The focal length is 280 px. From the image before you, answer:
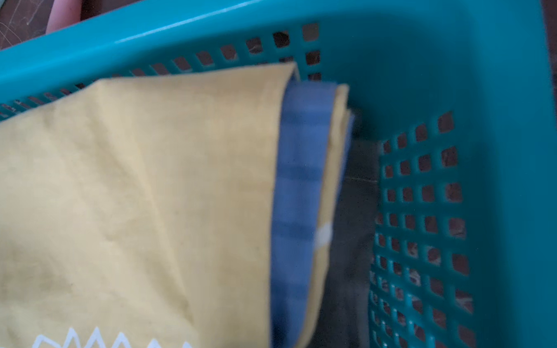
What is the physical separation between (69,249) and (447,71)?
16.0 cm

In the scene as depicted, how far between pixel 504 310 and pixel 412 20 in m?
0.079

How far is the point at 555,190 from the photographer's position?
7.6 centimetres

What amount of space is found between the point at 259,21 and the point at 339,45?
3.2 centimetres

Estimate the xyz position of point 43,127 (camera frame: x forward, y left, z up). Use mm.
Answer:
(104, 99, 18)

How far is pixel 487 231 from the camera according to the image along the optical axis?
0.079 metres

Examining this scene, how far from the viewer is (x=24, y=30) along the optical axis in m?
0.252

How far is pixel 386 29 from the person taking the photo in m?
0.100

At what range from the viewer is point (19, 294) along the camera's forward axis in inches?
4.54

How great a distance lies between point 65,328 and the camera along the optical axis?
0.387 feet

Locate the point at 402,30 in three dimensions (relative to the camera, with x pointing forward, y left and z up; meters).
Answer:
(0.098, -0.038, 0.042)

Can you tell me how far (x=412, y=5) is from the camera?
0.305 ft

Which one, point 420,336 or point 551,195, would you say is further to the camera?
point 420,336

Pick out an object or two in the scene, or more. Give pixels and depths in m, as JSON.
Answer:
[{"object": "pillowcase", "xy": [62, 222], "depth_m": 0.112}]

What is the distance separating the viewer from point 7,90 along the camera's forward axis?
10.9 centimetres

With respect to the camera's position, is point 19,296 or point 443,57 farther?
point 19,296

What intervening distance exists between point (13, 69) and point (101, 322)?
11.2cm
